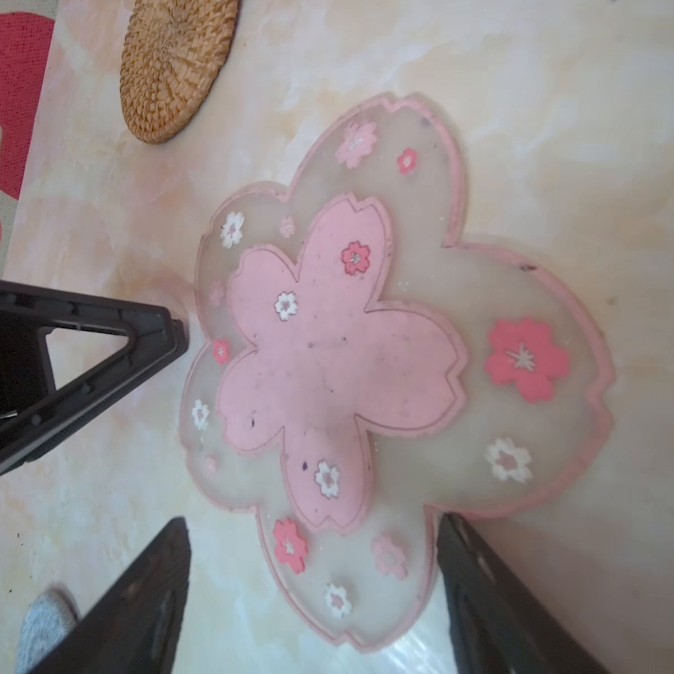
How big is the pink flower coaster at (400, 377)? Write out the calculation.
Real size ≈ 14.1 cm
Opposite edges: (235, 194), (482, 516)
Size in pixels = √((482 − 235)² + (516 − 194)²) = 406 px
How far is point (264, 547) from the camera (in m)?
0.135
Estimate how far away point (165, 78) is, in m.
0.206
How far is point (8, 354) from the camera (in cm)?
14.1
